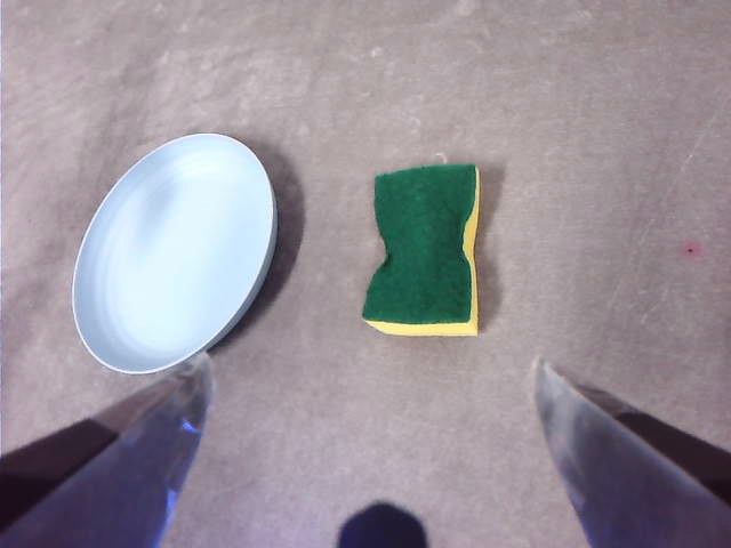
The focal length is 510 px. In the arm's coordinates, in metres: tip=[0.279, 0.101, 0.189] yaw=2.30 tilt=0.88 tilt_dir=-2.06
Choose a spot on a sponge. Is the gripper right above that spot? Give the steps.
Sponge: at (423, 249)
Going straight down, the gripper lands at: (496, 448)
Gap right in the picture ≈ -0.025 m
Gap up in the picture ≈ 0.107 m
Picture right, in the arm's axes = (cos(yaw), sin(yaw)) = (cos(2.30), sin(2.30)) = (-0.666, 0.746)
Picture up, in the arm's axes = (-sin(yaw), cos(yaw)) = (-0.746, -0.666)
Move = gap right × picture right + gap up × picture up = -0.025 × (-0.666, 0.746) + 0.107 × (-0.746, -0.666) = (-0.063, -0.090) m
Goal = tip + move = (0.279, 0.101) + (-0.063, -0.090) = (0.216, 0.011) m
Distance to move = √((-0.063)² + (-0.090)²) = 0.110 m
Lined up (within 0.02 m)? 0.110 ≥ 0.02, so no
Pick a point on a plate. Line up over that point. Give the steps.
Plate: at (173, 251)
Going straight down, the gripper lands at: (496, 448)
Gap right in the picture ≈ -0.248 m
Gap up in the picture ≈ 0.160 m
Picture right, in the arm's axes = (cos(yaw), sin(yaw)) = (cos(2.30), sin(2.30)) = (-0.666, 0.746)
Picture up, in the arm's axes = (-sin(yaw), cos(yaw)) = (-0.746, -0.666)
Move = gap right × picture right + gap up × picture up = -0.248 × (-0.666, 0.746) + 0.160 × (-0.746, -0.666) = (0.046, -0.292) m
Goal = tip + move = (0.279, 0.101) + (0.046, -0.292) = (0.325, -0.191) m
Distance to move = √(0.046² + (-0.292)²) = 0.296 m
Lined up before the move (within 0.02 m)? 0.296 ≥ 0.02, so no
